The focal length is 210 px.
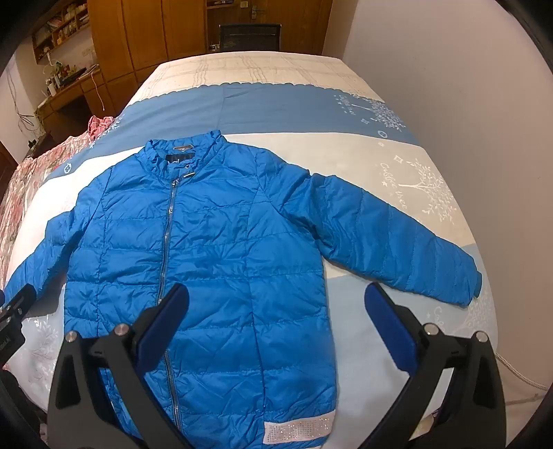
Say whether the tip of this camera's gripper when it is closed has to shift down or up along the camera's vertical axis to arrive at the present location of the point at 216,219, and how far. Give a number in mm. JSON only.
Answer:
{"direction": "up", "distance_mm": 50}

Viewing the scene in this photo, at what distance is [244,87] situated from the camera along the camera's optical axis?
550 millimetres

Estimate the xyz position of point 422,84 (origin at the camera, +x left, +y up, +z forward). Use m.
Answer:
(-0.809, 0.802, 0.774)

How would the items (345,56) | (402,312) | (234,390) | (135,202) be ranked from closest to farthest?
(402,312)
(234,390)
(135,202)
(345,56)

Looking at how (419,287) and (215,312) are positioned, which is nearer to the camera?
(215,312)

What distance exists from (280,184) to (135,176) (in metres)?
0.28

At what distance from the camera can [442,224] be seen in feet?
1.23

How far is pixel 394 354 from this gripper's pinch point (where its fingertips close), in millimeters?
79

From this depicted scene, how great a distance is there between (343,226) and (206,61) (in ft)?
3.02

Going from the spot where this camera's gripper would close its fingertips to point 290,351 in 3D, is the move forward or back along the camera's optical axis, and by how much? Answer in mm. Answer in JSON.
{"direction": "forward", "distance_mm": 105}

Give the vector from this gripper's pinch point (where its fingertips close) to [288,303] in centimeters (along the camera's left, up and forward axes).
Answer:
(-1.3, -6.2, 13.7)

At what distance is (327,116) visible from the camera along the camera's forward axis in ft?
1.65

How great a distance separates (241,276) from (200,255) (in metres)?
0.07

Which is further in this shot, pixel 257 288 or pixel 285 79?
pixel 285 79

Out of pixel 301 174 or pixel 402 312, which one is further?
pixel 301 174

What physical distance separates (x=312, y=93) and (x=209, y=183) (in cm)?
46.8

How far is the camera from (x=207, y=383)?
8.06 inches

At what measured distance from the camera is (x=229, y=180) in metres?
0.36

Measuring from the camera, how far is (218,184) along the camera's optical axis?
0.36 metres

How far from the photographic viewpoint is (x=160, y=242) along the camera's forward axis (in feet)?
0.97

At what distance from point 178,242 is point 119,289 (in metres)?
0.13

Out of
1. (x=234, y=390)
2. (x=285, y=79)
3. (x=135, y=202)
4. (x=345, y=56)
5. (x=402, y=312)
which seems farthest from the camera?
(x=345, y=56)

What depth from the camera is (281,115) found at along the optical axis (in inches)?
19.00

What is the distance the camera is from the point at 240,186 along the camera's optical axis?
1.183 feet

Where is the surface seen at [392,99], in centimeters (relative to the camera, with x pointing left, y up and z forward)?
(-75.1, 83.1, 105.4)

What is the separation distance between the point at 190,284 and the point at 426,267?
38.9cm

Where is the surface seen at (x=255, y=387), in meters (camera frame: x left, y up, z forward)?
(0.026, -0.197, 0.207)
